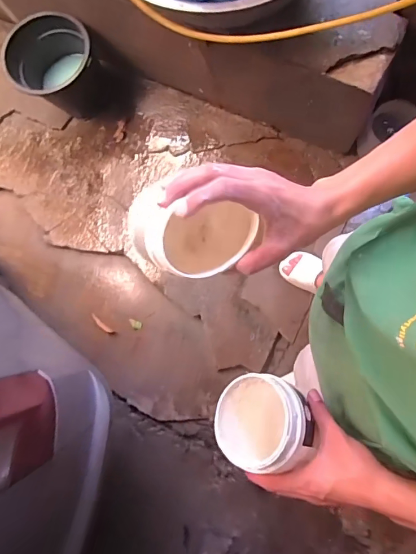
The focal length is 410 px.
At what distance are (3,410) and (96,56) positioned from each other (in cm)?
123.4

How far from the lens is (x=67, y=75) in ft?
4.515

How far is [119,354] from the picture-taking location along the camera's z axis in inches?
57.88

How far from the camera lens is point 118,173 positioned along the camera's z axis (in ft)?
4.899

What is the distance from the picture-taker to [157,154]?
146.4cm

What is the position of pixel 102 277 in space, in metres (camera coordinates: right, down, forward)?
(-0.341, -0.022, 1.491)

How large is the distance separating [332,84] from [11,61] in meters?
0.980

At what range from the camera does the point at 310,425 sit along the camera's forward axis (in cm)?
48.6

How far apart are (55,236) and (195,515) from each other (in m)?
1.019

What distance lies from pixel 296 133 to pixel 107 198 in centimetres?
70.5

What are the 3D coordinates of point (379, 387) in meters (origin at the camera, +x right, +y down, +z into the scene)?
(0.170, 0.102, 0.392)

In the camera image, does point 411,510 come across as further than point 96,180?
No

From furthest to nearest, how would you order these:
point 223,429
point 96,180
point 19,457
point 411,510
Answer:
point 96,180 → point 19,457 → point 223,429 → point 411,510

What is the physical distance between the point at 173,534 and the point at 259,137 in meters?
1.299

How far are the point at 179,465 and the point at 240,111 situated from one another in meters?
1.194

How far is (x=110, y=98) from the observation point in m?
1.477

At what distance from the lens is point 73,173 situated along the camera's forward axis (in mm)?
1523

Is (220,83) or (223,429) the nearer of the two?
(223,429)

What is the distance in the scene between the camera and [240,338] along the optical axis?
53.93 inches

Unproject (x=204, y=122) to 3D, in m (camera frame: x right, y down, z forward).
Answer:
(-0.001, -0.578, 1.436)

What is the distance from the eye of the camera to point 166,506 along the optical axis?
1.417m

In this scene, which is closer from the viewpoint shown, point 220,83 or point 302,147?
point 220,83

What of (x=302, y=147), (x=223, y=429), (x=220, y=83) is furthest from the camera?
(x=302, y=147)
